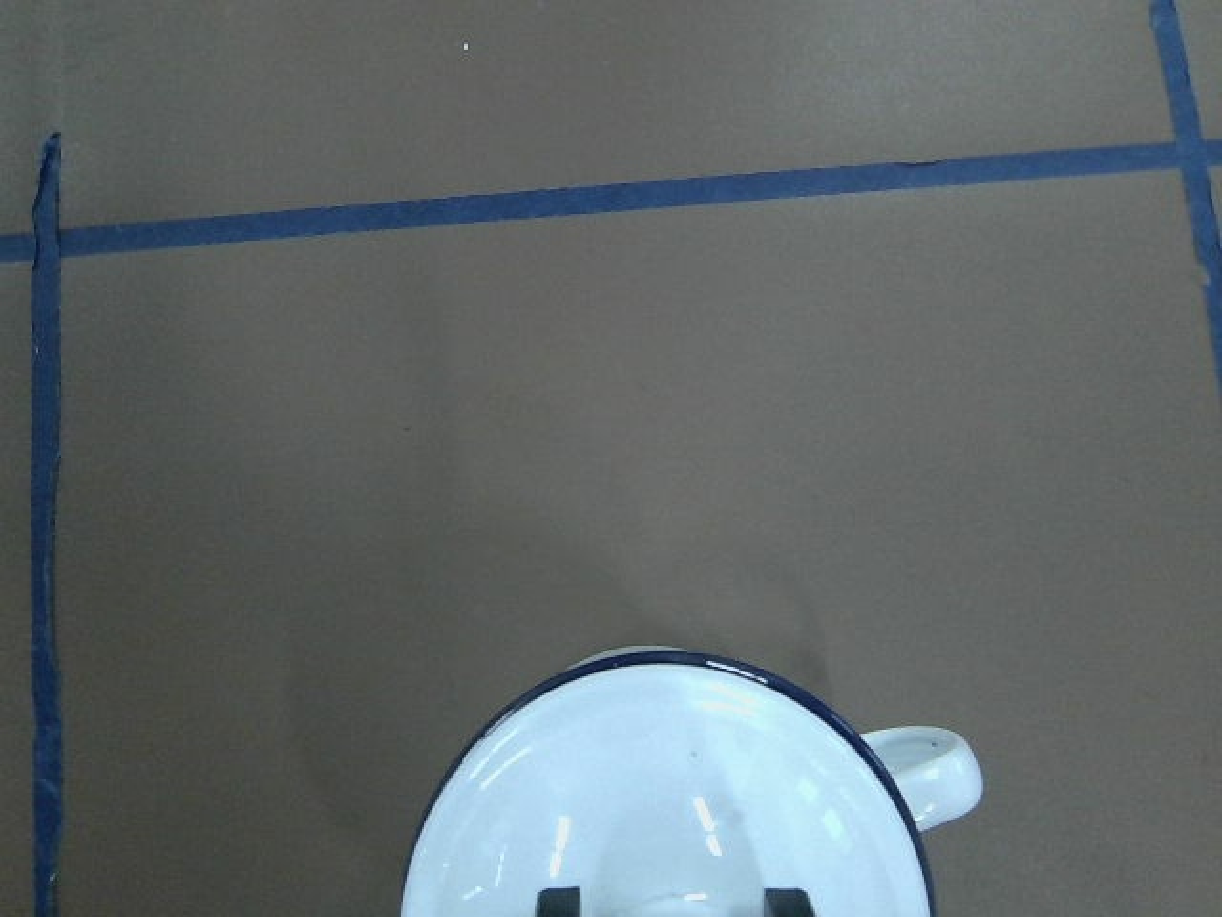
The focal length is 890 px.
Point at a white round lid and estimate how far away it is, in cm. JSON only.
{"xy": [659, 791], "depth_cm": 19.7}
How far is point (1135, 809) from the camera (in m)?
0.28
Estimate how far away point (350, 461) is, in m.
0.29
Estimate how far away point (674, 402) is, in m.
0.30
